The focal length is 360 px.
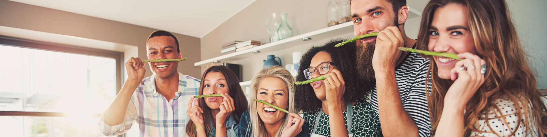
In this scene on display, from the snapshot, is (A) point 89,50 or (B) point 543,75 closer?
(B) point 543,75

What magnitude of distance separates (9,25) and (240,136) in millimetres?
2933

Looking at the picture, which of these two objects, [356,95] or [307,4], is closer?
[356,95]

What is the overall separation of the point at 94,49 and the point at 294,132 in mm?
3696

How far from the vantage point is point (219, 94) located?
2.18 metres

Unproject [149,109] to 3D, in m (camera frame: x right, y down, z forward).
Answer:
(-0.87, 0.29, 2.52)

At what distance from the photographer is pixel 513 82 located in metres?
1.05

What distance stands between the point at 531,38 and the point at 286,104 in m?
1.66

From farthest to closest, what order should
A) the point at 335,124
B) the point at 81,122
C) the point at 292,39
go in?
the point at 81,122 → the point at 292,39 → the point at 335,124

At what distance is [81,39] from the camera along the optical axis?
4.13m

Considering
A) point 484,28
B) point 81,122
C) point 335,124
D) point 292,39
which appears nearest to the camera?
point 484,28

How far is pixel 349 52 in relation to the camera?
1.80 meters

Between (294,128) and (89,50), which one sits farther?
(89,50)

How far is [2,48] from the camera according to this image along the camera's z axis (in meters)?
3.83

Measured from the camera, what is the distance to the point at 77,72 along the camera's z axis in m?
4.44

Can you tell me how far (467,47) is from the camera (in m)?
1.06

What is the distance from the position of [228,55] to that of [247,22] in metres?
0.51

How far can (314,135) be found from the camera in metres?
1.86

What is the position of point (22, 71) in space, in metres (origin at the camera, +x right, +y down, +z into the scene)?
(-2.78, 0.03, 3.97)

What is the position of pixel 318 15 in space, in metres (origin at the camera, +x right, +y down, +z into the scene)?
(0.46, -0.54, 3.66)

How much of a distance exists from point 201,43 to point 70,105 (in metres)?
1.84

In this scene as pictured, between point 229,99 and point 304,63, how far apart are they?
50cm

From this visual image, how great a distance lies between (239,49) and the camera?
423 cm
